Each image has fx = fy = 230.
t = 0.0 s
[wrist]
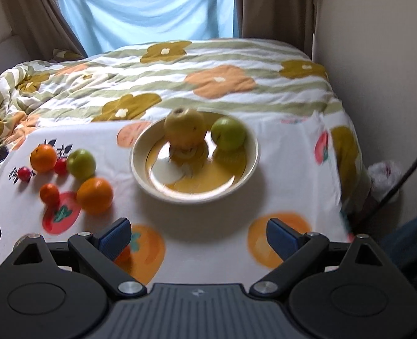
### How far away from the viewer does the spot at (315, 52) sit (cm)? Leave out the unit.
120.5

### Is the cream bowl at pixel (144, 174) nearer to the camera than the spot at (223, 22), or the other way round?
cream bowl at pixel (144, 174)

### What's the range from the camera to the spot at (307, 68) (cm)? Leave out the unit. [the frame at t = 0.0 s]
91.4

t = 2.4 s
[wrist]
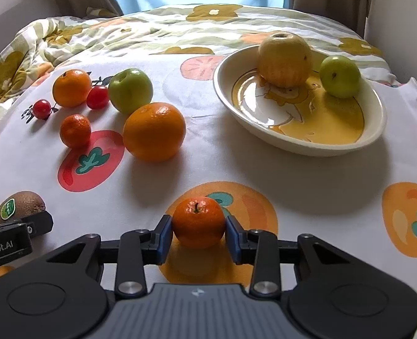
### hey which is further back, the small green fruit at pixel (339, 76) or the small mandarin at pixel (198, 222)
small green fruit

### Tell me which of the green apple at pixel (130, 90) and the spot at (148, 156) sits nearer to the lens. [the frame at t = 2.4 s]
spot at (148, 156)

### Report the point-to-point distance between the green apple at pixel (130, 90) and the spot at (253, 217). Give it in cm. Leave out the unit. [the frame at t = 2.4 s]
17.8

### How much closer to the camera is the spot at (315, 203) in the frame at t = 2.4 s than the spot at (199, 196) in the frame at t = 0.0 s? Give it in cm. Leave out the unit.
14.7

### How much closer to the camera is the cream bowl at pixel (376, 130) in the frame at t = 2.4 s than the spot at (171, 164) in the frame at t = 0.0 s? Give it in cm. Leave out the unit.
19.2

